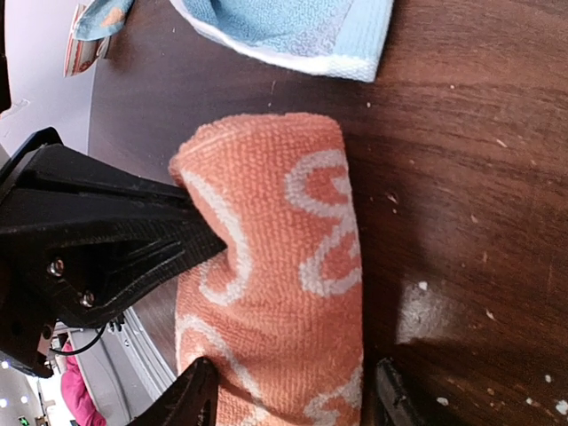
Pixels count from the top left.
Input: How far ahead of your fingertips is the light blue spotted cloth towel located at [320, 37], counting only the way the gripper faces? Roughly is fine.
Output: 0.04 meters.
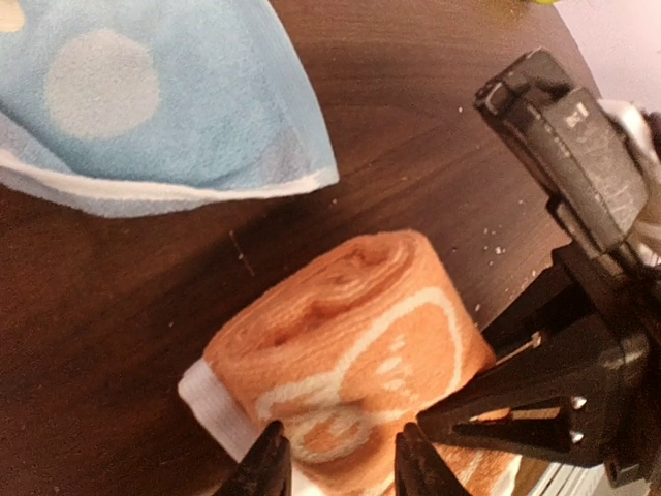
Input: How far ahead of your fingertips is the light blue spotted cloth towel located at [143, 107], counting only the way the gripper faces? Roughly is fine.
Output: 0.05 meters.
